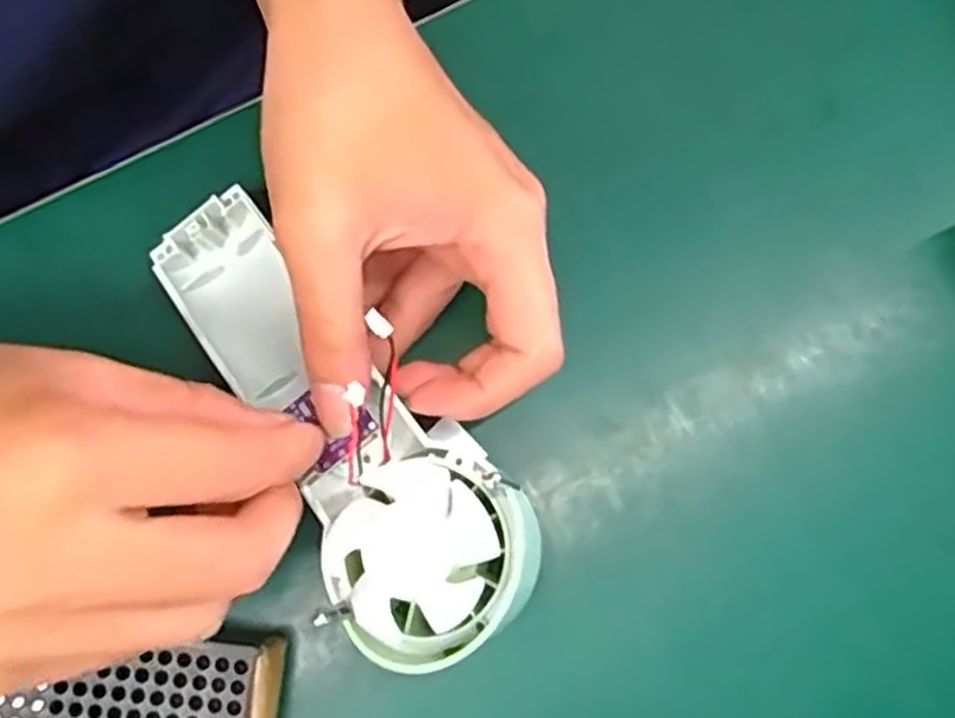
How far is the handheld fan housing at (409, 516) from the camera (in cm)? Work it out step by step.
Edge pixels: (150, 252), (503, 630)
Real size: about 16.7 cm
Size in pixels = sqrt((503 - 150)^2 + (630 - 252)^2) = 517 px
Focal length: about 810 px
Distance = focal length * real size / size in pixels = 810 * 16.7 / 517 = 26.2 cm
